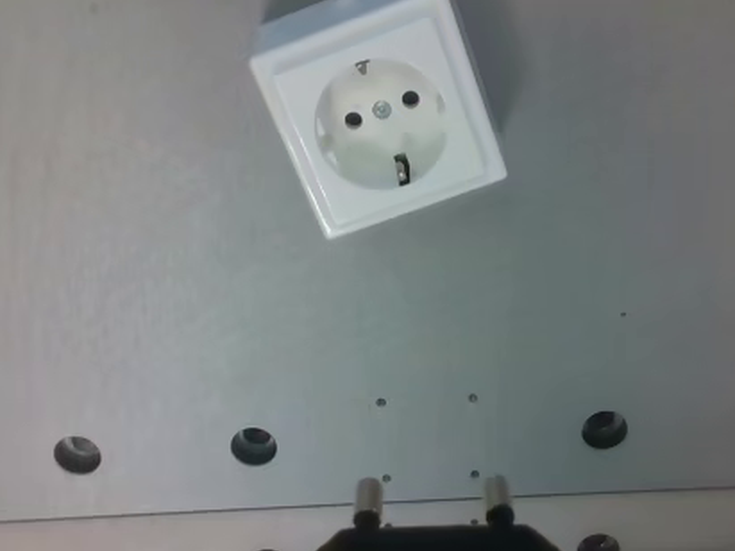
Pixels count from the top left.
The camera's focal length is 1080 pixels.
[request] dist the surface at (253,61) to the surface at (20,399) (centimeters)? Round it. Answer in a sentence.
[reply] The vector from the surface at (253,61) to the surface at (20,399) has a length of 18 cm.
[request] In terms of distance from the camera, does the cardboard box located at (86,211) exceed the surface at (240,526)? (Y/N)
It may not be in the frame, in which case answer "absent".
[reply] absent
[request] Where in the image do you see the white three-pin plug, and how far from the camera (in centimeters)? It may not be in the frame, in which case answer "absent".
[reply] absent
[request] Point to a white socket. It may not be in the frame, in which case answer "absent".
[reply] (380,101)
